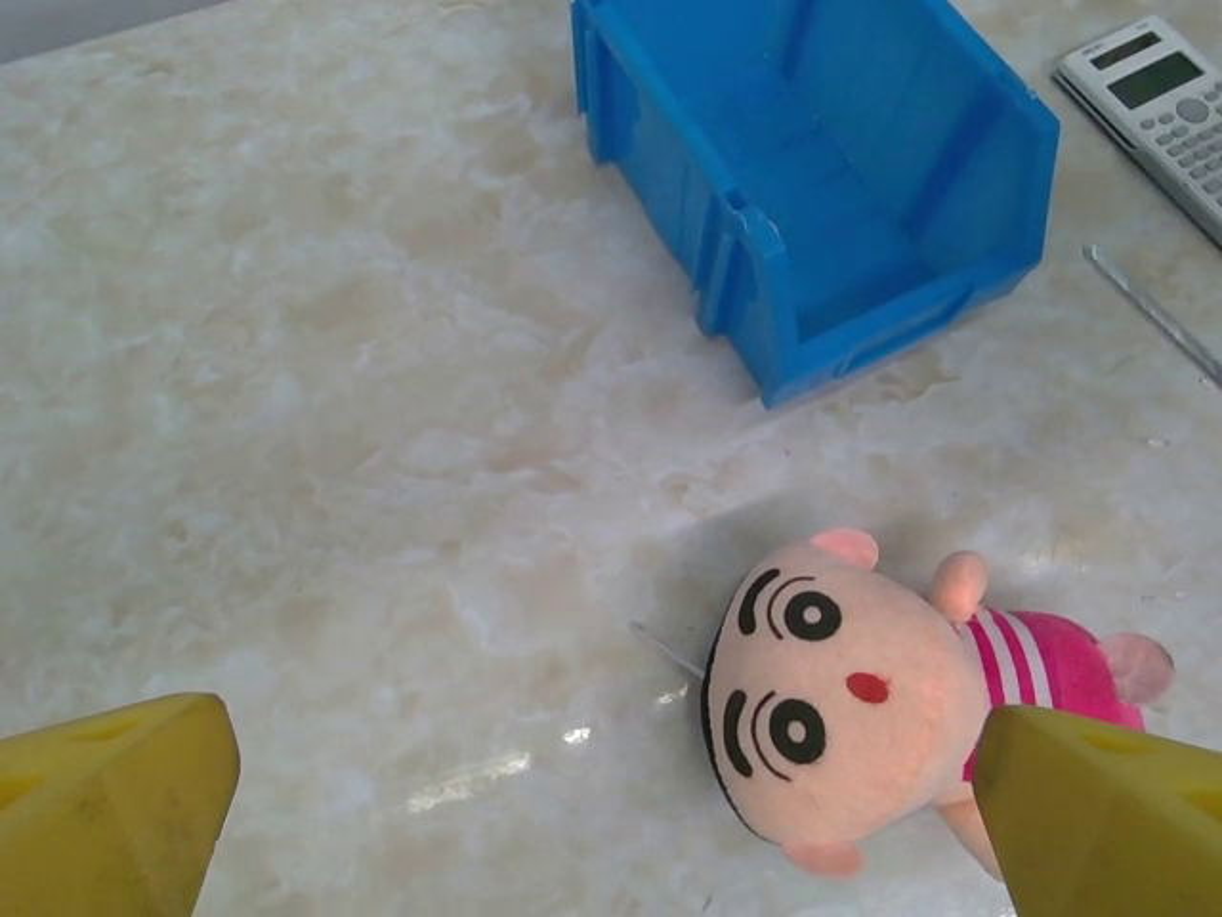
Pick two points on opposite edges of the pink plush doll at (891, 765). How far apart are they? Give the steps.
Physical span ≈ 13.9 cm
Edges: (839, 876), (984, 571)
Span in pixels = √((984 − 839)² + (876 − 571)²) = 338 px
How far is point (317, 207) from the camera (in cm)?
46.0
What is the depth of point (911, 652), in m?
0.281
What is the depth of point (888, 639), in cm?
28.2
